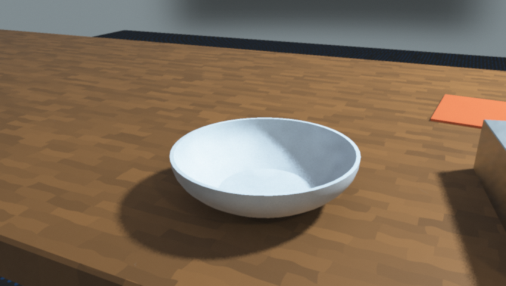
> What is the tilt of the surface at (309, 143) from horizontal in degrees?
52 degrees
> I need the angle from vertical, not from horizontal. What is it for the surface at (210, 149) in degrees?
40 degrees
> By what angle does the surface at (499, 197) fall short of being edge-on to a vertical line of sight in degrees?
0 degrees
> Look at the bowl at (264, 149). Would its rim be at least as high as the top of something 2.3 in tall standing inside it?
no
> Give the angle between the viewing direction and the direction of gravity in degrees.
67 degrees
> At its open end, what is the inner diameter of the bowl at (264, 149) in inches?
4.1 in
